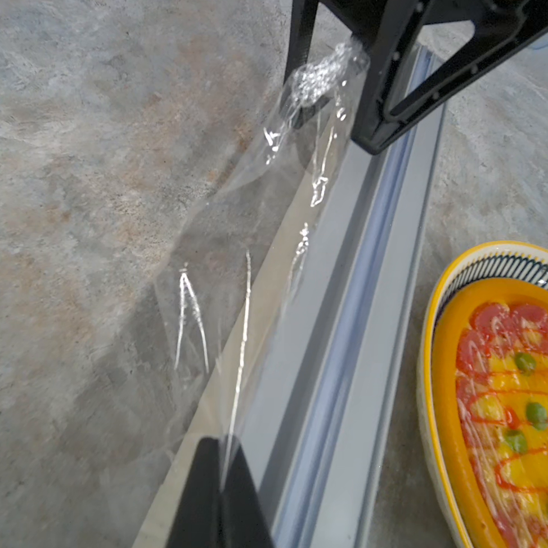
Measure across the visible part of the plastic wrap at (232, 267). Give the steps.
True size ≈ 17.8 cm
Edges: (178, 405), (314, 61)
Size in pixels = √((314 - 178)² + (405 - 61)²) = 370 px
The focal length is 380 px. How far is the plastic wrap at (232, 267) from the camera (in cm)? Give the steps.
Distance = focal length × true size / size in pixels = 380 × 17.8 / 370 = 18.3 cm
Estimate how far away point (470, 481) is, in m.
0.161
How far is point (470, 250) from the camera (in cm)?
21.2
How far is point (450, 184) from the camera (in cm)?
29.3
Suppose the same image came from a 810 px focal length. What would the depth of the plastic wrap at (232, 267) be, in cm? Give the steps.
Distance = focal length × true size / size in pixels = 810 × 17.8 / 370 = 39.0 cm
